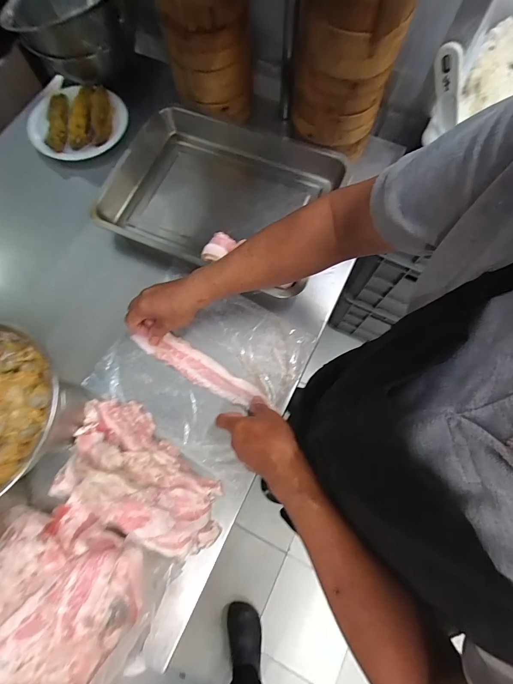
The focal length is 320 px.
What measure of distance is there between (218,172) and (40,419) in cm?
50.8

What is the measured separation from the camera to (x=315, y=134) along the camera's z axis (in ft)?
1.777

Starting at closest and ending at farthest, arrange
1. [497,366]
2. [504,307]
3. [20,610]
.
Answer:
[497,366]
[504,307]
[20,610]

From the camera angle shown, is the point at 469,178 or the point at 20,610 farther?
the point at 20,610

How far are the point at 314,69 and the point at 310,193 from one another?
0.586 feet

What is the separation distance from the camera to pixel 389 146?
631mm

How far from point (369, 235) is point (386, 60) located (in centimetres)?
29.7

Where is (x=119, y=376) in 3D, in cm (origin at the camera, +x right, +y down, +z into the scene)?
(-21.4, 5.4, 49.5)

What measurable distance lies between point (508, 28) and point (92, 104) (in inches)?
35.41

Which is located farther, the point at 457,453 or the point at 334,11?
the point at 334,11

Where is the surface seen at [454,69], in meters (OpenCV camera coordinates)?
(0.315, -0.433, 0.503)

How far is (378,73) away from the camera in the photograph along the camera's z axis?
0.455 meters

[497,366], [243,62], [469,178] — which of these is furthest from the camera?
[243,62]

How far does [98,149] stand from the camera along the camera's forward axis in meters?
0.597

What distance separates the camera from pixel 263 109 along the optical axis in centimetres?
63.4

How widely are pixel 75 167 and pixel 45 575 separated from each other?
65.4 cm

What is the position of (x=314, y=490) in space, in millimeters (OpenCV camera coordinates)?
(62, 157, 335)

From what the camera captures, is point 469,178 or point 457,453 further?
point 469,178

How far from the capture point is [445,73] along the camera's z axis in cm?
51.1

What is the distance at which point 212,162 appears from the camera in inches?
23.81

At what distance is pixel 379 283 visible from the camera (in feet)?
3.197

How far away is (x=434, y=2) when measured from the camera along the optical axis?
444 millimetres

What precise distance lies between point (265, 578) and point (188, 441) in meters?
1.009
